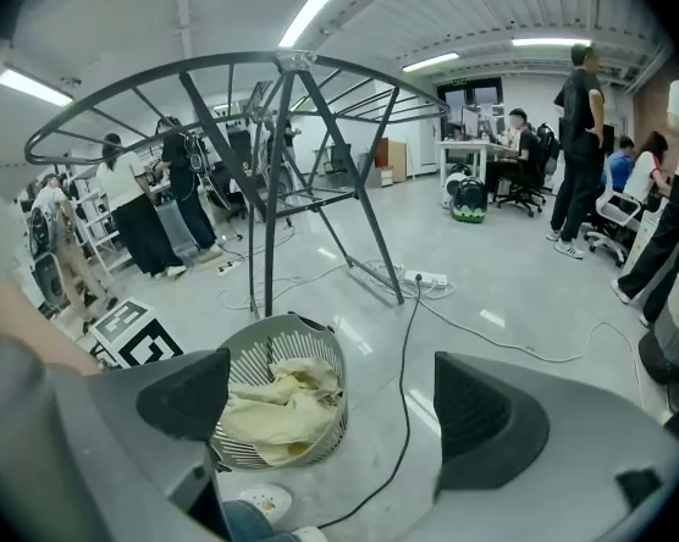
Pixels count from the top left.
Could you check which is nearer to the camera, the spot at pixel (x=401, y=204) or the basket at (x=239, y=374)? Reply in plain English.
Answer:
Looking at the spot at pixel (x=401, y=204) and the basket at (x=239, y=374), what sits nearer the lens is the basket at (x=239, y=374).
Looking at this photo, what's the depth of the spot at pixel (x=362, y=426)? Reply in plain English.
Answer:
The distance from the camera to the spot at pixel (x=362, y=426) is 45.0 centimeters.
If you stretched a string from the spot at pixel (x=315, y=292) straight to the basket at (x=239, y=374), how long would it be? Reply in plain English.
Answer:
The spot at pixel (x=315, y=292) and the basket at (x=239, y=374) are 61.9 centimeters apart.
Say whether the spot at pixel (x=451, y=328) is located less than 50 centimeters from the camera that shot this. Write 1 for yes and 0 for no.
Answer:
0
